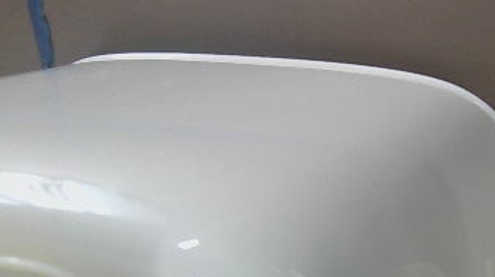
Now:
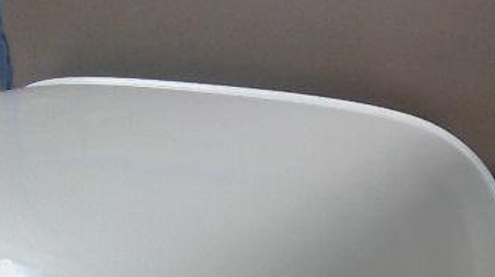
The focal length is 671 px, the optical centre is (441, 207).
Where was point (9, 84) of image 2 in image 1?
[50, 63]
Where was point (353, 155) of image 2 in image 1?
[395, 110]
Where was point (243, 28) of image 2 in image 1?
[276, 4]
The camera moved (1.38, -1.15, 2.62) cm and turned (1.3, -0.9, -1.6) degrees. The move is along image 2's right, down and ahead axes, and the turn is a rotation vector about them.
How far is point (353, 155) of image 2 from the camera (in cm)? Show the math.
In image 1: (395, 110)
Lens distortion: small
With the camera's turn undone = (395, 110) rotated by (-1.3, 0.9, 1.6) degrees = (408, 124)
Disparity in x = 408 - 353 = 55 px
Pixels from centre = 408 - 441 = -33 px
Depth = (focal length · move right - pixels from centre · move ahead) / disparity = (671 · 1.38 - (-33) · 2.62) / 55 = (925.98 - (-86.46)) / 55 = 1012.44 / 55 = 18.4 cm
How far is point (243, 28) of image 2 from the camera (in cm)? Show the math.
In image 1: (276, 4)
Lens distortion: small
With the camera's turn undone = (276, 4) rotated by (-1.3, 0.9, 1.6) degrees = (294, 17)
Disparity in x = 294 - 243 = 51 px
Pixels from centre = 294 - 441 = -147 px
Depth = (focal length · move right - pixels from centre · move ahead) / disparity = (671 · 1.38 - (-147) · 2.62) / 51 = (925.98 - (-385.14)) / 51 = 1311.12 / 51 = 25.7 cm
